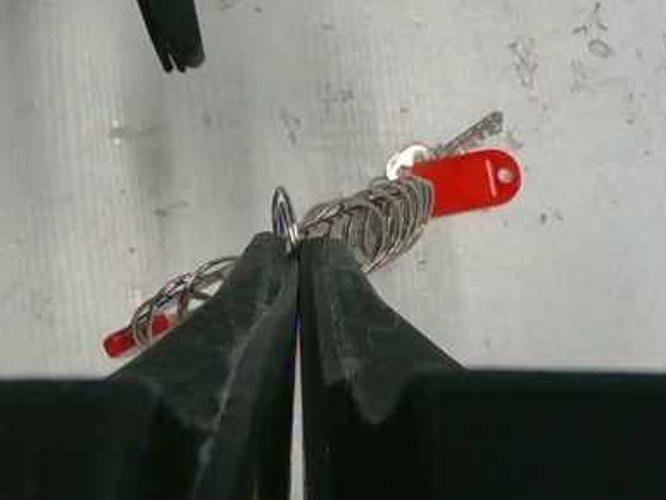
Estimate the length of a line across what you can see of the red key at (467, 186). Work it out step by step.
True size ~ 2.2 cm
Edges: (461, 155), (472, 210)
Apparent size = sqrt((472 - 461)**2 + (210 - 155)**2) = 56 px
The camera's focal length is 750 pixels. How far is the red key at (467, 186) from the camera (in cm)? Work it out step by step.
Distance from the camera = focal length * true size / apparent size = 750 * 2.2 / 56 = 29.5 cm
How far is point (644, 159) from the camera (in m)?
0.301
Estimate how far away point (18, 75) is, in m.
0.303
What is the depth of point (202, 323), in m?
0.097
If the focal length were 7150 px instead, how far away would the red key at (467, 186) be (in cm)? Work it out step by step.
Distance from the camera = focal length * true size / apparent size = 7150 * 2.2 / 56 = 280.9 cm
